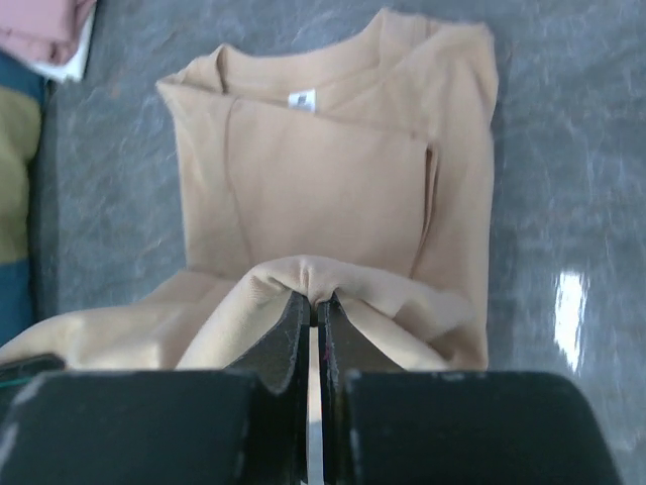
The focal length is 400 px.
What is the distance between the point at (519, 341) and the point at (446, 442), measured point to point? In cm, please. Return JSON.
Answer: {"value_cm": 27.6}
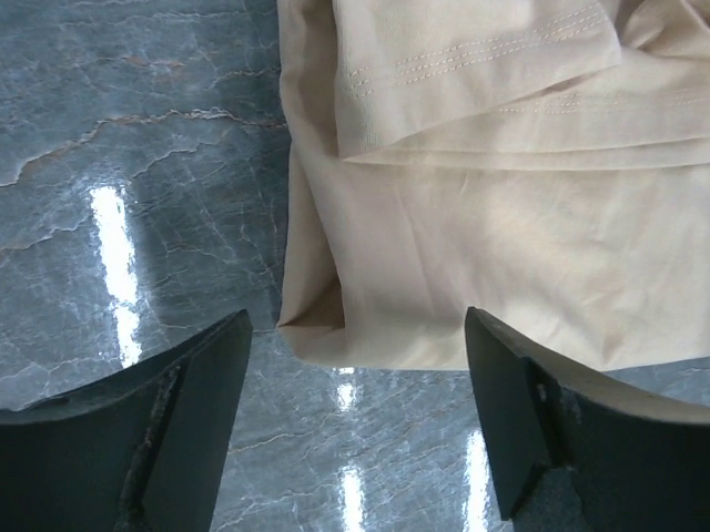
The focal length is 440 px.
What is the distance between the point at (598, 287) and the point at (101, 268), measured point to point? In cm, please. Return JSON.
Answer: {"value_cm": 21.2}
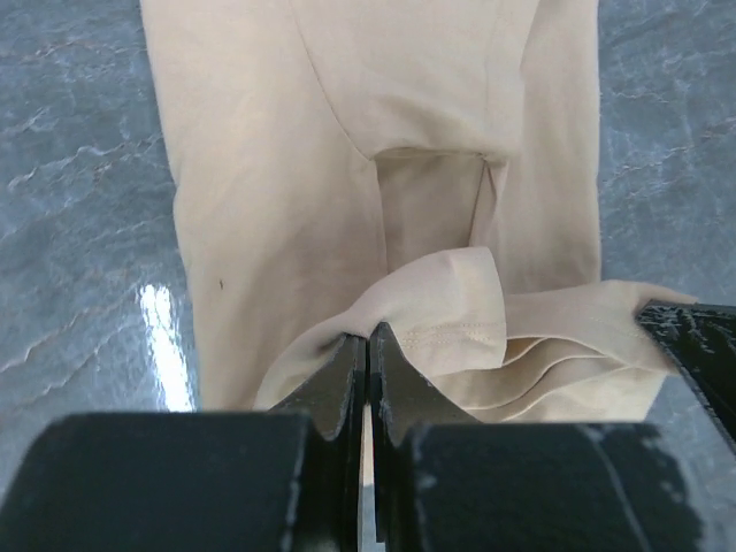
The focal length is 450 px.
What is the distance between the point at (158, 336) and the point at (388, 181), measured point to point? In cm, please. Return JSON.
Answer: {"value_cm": 15.6}
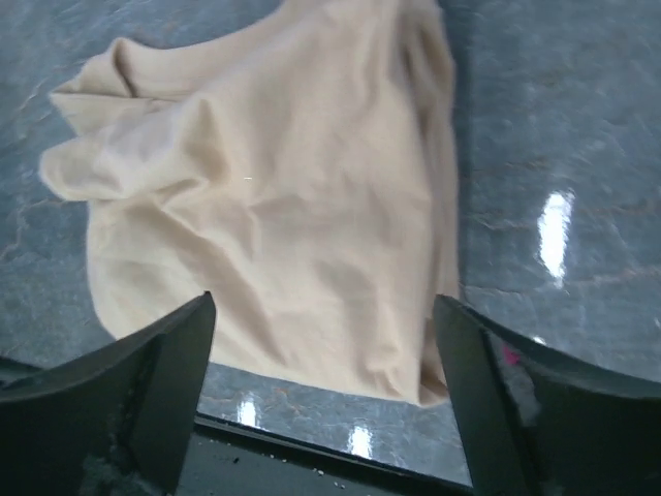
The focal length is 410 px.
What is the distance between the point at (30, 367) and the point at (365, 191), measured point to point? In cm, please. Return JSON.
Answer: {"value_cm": 44.9}
